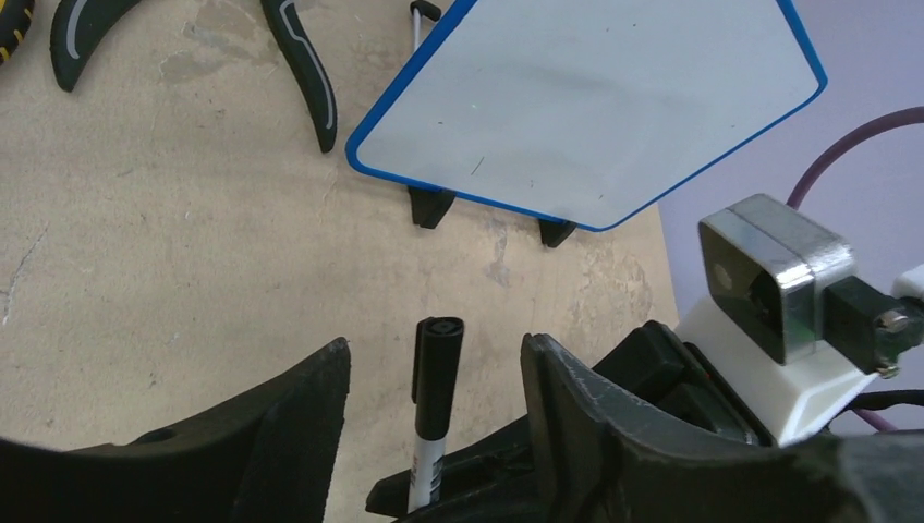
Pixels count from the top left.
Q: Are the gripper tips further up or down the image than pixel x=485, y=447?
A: up
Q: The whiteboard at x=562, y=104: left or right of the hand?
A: right
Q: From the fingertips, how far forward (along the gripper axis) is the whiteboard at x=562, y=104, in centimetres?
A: 17.4 cm
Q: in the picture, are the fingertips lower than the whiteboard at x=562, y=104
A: yes
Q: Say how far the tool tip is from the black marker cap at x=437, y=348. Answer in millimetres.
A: 18 mm
